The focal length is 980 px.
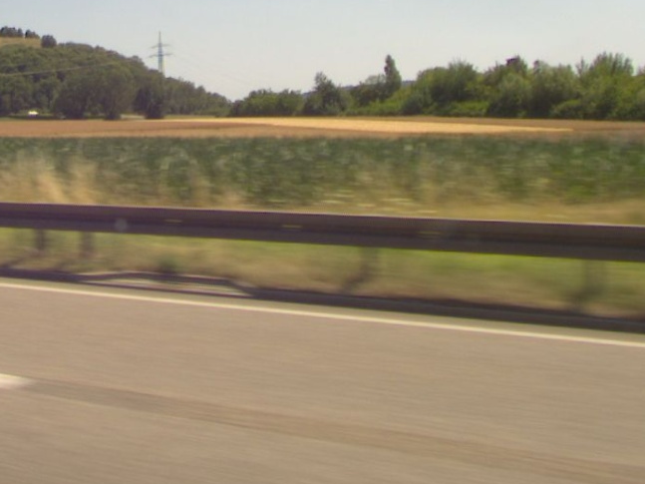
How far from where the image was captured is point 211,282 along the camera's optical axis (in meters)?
10.6

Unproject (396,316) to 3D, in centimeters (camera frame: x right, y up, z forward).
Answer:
(60, -62, 917)

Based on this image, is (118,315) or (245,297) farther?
(245,297)

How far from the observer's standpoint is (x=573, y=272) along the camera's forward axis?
1023 centimetres

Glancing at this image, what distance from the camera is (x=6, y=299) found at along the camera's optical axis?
30.7 ft

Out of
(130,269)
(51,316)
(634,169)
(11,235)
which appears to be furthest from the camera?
(634,169)

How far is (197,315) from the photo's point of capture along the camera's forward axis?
8.88 meters

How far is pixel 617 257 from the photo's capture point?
9.07m

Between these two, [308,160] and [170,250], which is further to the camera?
[308,160]

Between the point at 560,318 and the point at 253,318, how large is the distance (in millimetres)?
2546

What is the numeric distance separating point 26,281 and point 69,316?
219cm

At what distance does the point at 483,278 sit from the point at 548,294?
71 cm

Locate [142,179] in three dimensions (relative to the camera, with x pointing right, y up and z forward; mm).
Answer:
(-3907, 1283, 21126)

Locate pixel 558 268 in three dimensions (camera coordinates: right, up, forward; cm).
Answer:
(216, -21, 1022)

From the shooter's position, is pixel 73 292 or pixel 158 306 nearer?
pixel 158 306

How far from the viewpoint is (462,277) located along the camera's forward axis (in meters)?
10.2

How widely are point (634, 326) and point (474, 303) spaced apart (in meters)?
1.26

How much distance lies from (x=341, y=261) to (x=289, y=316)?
6.19 feet

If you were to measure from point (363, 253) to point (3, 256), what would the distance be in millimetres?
4226

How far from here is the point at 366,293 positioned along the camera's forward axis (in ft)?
31.9

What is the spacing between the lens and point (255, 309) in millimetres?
9281

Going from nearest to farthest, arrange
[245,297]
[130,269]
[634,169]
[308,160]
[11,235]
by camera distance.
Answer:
1. [245,297]
2. [130,269]
3. [11,235]
4. [308,160]
5. [634,169]

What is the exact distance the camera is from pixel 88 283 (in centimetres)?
1056
